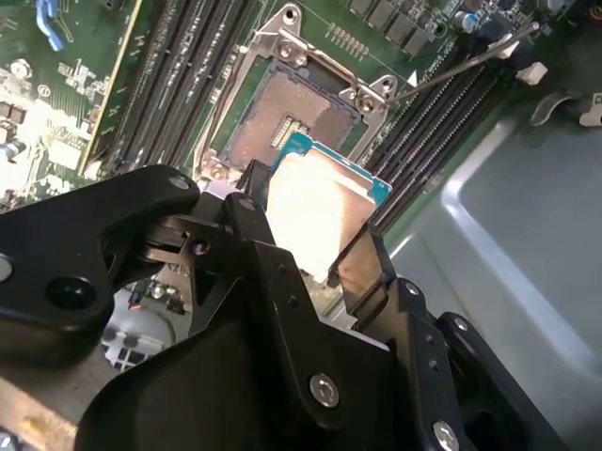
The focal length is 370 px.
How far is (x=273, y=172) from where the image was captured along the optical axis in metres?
0.14

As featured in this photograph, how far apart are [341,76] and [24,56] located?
0.474 ft

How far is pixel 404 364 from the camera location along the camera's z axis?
0.09m

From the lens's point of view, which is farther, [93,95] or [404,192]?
[404,192]

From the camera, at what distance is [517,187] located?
0.17m

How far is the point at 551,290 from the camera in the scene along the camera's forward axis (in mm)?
139

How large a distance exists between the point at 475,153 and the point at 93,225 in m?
0.19

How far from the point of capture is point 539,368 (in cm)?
12.7

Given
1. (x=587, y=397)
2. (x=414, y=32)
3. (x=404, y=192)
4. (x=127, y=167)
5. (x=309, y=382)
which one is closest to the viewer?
(x=309, y=382)

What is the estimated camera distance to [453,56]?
176 millimetres

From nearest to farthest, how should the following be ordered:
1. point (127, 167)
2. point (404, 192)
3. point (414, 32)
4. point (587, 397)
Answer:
point (587, 397)
point (414, 32)
point (127, 167)
point (404, 192)

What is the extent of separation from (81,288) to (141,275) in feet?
0.11

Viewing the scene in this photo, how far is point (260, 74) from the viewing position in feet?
0.57

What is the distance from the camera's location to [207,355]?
0.07m

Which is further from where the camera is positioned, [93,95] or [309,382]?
[93,95]

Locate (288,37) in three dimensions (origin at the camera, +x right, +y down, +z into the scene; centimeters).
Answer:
(-0.5, -8.4, 16.5)

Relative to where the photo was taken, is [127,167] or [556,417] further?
[127,167]

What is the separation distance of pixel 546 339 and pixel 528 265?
0.03 m

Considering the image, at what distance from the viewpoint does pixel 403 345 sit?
9.1cm

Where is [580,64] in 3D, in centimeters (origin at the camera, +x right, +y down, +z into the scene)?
(12.7, -7.3, 16.6)

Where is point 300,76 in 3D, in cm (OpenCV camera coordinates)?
(0.0, -7.0, 17.5)

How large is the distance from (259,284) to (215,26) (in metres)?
0.13

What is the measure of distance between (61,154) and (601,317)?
24.2 cm
